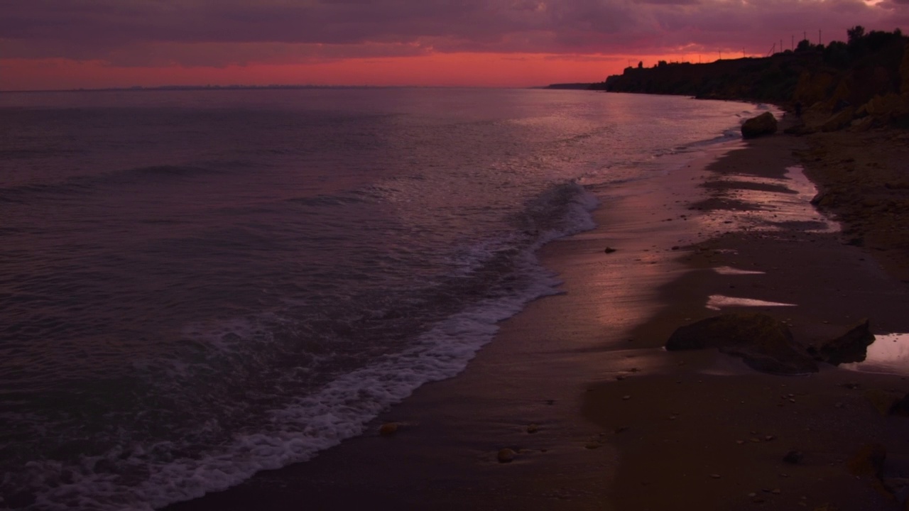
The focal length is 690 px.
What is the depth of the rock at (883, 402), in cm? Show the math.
Edge pixels: (865, 396), (901, 396)
Physical size ≈ 27.2 cm
Apparent size = 901 - 865 = 36 px
Depth = focal length · physical size / apparent size = 690 · 27.2 / 36 = 521.3 cm
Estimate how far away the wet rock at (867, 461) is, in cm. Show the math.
Edge pixels: (848, 461), (885, 461)
Physical size ≈ 23.0 cm
Apparent size = 885 - 848 = 37 px
Depth = focal length · physical size / apparent size = 690 · 23.0 / 37 = 428.9 cm
